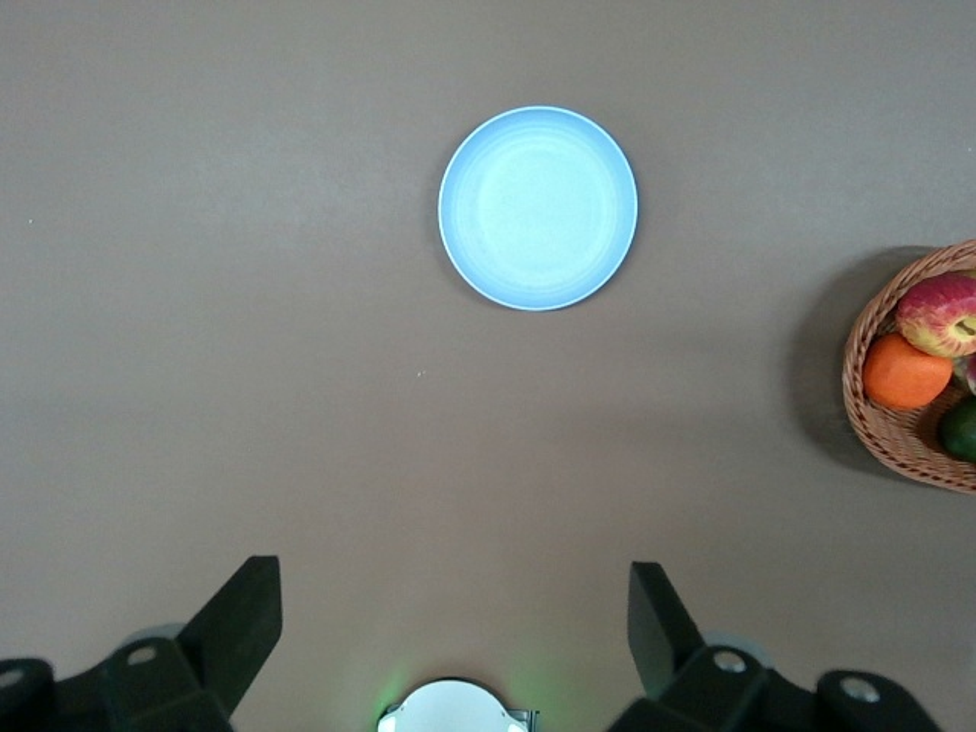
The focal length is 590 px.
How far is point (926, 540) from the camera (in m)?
0.671
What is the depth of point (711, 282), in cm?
62.0
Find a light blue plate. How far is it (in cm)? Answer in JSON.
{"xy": [537, 212], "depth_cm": 60.6}
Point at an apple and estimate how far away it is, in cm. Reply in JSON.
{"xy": [937, 308], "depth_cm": 50.8}
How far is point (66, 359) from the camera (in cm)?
66.7
